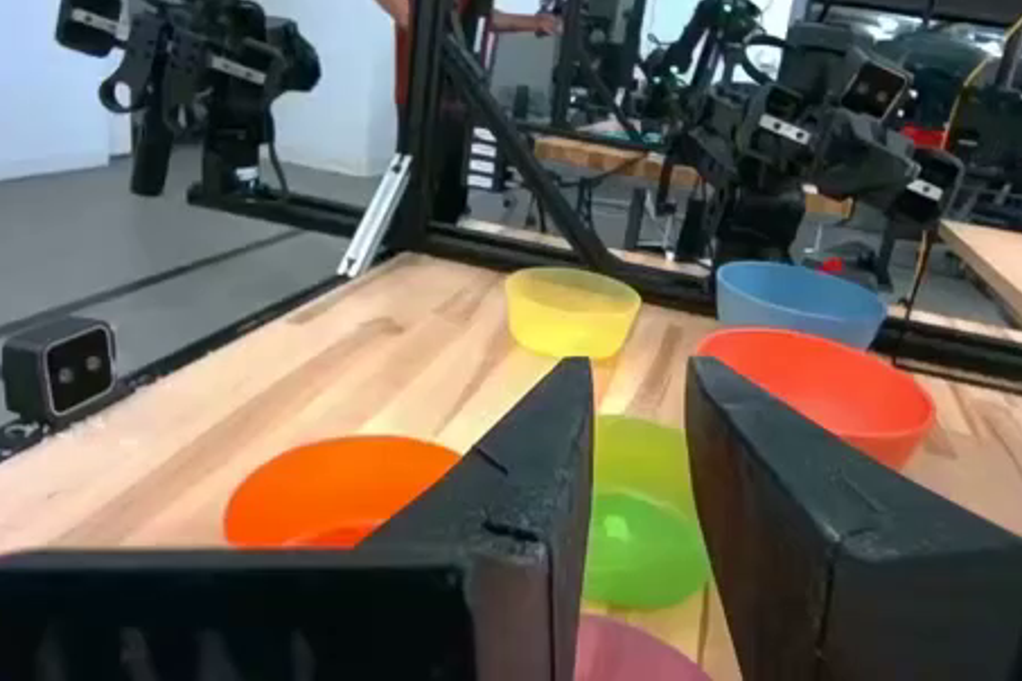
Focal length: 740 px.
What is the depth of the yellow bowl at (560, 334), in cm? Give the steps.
Physical size ≈ 10.8 cm
Edge pixels: (508, 313), (637, 313)
Size in the image = 637 - 508 = 129 px
Depth = focal length * physical size / size in the image = 740 * 10.8 / 129 = 62.0 cm
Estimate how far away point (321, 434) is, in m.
0.45
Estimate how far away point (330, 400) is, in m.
0.49
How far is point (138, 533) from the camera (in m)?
0.34
